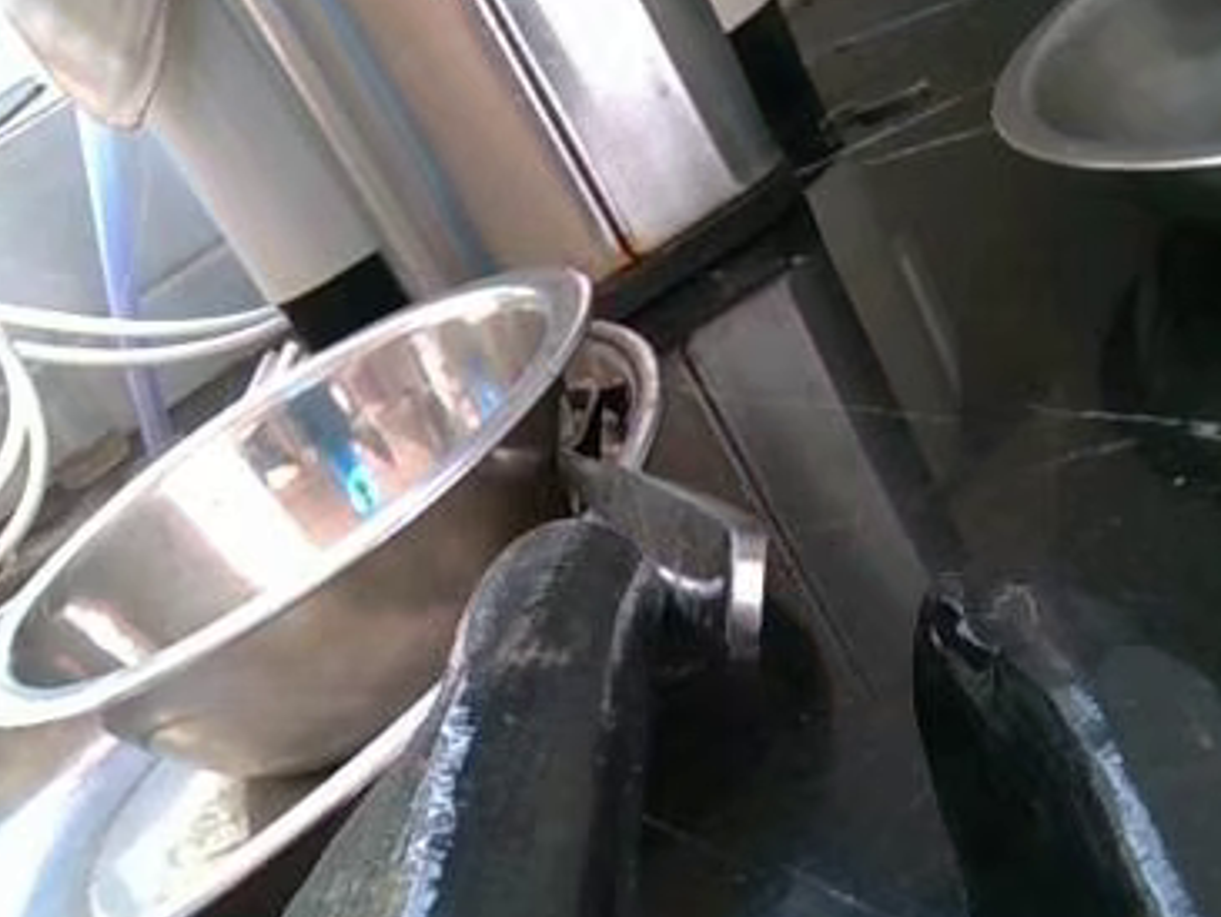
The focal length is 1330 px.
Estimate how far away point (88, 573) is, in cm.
25.8
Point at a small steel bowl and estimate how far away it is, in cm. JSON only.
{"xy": [356, 567], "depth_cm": 19.6}
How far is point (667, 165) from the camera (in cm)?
36.8
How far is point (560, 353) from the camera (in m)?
0.210
